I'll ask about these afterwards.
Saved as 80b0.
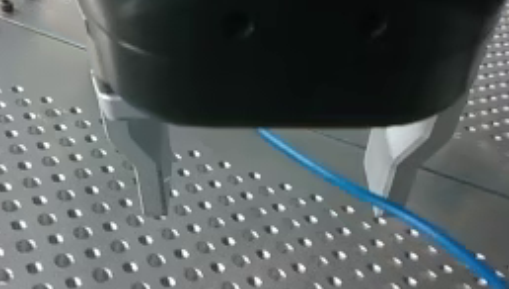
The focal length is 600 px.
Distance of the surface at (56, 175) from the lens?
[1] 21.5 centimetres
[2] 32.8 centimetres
[2] 32.8 centimetres
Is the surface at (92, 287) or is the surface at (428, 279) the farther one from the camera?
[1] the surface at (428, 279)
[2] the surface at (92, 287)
[1] the surface at (428, 279)
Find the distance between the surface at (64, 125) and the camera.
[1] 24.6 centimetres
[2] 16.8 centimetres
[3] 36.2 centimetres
[3] 36.2 centimetres
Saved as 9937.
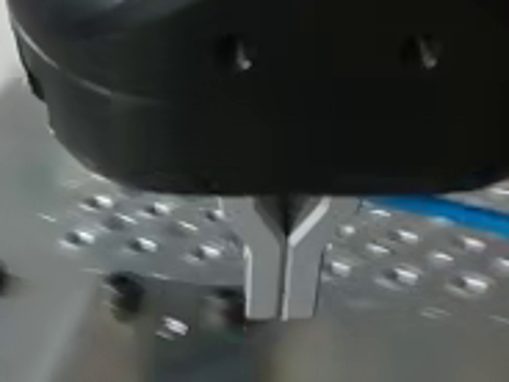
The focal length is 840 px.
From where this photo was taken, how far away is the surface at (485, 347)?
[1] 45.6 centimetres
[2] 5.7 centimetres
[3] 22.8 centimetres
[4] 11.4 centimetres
[3] 22.8 centimetres
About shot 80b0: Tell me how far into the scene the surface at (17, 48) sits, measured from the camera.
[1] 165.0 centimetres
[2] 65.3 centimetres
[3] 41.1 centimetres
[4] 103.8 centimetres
[3] 41.1 centimetres
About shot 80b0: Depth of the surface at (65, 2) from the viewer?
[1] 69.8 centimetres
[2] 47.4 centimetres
[2] 47.4 centimetres
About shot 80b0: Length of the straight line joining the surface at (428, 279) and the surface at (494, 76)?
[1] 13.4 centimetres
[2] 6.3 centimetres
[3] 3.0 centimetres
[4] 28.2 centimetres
[4] 28.2 centimetres
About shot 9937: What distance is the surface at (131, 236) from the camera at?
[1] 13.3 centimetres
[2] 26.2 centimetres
[2] 26.2 centimetres
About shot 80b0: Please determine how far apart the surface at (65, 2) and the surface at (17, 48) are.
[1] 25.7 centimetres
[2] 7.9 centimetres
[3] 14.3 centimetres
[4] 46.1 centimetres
[2] 7.9 centimetres
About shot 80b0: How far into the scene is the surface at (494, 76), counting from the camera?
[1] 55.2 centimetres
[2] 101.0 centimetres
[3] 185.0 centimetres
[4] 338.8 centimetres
[1] 55.2 centimetres
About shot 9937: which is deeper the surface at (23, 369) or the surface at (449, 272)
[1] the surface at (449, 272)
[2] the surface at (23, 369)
[1] the surface at (449, 272)
